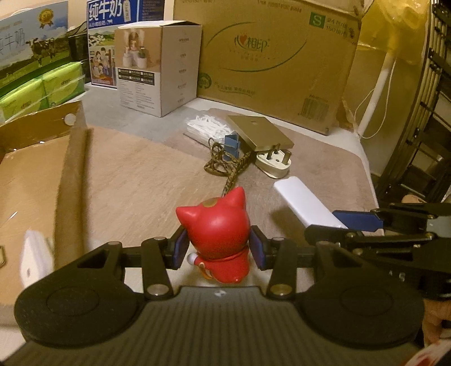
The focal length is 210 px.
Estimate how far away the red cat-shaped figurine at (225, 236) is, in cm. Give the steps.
Actual size ≈ 3.9 cm
Edges: (193, 245), (249, 231)
Size in the image = √((249 − 193)² + (245 − 231)²) = 58 px
Depth = focal length × actual size / size in the image = 210 × 3.9 / 58 = 14.1 cm
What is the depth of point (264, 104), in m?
0.431
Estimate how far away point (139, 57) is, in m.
0.320
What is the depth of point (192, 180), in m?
0.275
